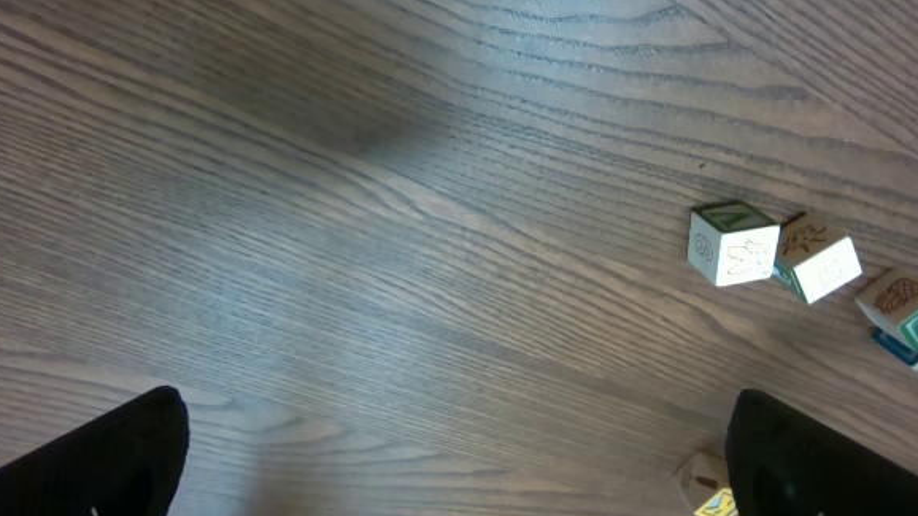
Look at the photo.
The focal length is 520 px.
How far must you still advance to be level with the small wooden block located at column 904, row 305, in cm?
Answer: 17.1 centimeters.
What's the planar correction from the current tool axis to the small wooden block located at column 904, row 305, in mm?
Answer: Right: 257 millimeters; down: 91 millimeters.
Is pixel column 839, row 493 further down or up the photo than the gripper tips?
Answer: Down.
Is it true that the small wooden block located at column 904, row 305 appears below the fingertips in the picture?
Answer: No.
